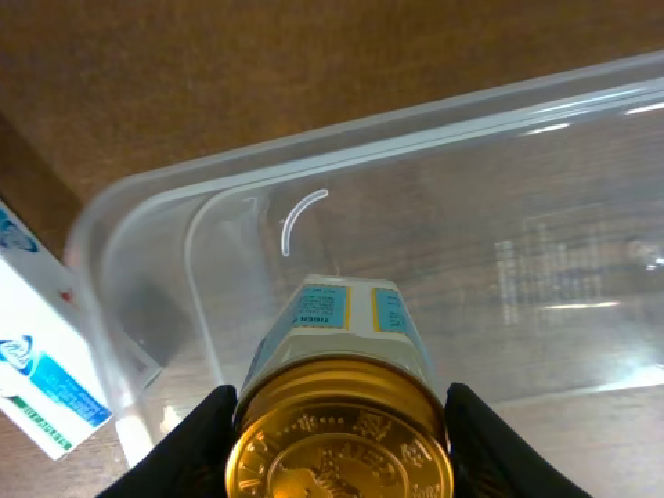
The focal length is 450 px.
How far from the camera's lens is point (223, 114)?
174 mm

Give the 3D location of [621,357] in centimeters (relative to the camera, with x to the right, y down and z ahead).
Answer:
(12.0, 4.5, 18.0)

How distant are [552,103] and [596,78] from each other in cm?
1.7

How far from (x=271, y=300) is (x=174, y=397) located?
0.215ft

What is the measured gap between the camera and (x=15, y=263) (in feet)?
0.563

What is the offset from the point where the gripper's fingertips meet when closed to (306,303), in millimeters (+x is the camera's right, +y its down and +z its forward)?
(-8, -21, 10)

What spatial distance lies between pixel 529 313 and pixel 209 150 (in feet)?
0.471

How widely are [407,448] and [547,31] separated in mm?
154

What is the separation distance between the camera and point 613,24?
15.5 centimetres

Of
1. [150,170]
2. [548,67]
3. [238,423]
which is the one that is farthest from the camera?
[150,170]

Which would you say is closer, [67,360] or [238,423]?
[238,423]

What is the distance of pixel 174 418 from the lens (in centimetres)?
20.5

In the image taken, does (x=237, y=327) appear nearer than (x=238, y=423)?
No

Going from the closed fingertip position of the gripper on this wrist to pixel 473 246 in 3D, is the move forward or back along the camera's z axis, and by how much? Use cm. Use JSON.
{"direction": "forward", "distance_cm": 8.0}

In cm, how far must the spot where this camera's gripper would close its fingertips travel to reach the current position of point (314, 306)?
2.3

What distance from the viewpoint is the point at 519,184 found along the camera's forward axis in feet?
0.554

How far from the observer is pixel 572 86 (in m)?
0.160

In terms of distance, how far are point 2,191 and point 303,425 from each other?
0.184 metres

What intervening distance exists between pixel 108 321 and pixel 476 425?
0.548ft

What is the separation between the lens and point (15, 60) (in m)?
0.177

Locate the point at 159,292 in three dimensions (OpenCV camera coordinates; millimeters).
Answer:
(-73, 19, 193)

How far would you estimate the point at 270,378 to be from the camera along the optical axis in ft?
0.259

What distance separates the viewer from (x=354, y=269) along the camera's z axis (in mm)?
182

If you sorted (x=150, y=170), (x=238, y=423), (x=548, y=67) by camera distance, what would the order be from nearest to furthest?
(x=238, y=423), (x=548, y=67), (x=150, y=170)

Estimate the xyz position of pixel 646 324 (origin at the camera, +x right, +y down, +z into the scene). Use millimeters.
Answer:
(127, 31, 176)

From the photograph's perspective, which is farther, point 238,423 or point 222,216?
point 222,216

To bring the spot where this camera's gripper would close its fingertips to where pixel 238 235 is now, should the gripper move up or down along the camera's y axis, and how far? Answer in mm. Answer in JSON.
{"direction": "up", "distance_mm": 39}
